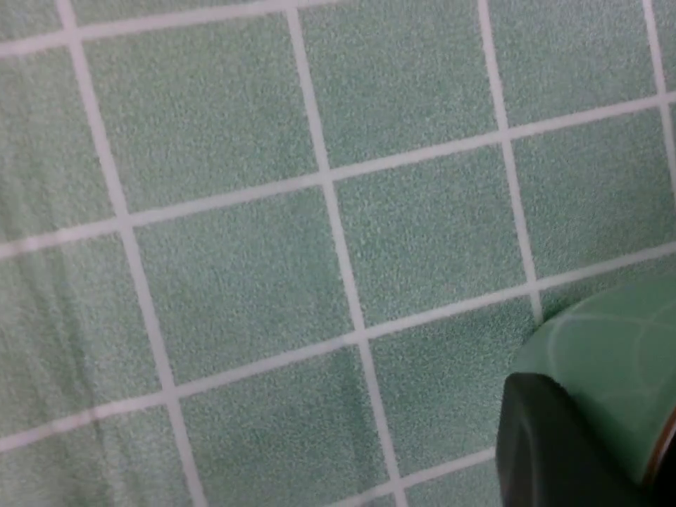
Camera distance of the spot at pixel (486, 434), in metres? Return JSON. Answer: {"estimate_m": 0.158}
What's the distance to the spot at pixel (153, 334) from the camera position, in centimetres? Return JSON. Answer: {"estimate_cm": 13.5}
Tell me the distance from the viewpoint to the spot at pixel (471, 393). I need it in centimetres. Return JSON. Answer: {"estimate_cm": 15.6}
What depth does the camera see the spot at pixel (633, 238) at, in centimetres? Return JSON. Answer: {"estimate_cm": 16.7}
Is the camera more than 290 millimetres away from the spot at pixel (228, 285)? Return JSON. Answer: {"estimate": false}
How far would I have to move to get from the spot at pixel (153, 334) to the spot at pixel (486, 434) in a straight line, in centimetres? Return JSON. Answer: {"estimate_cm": 8.4}
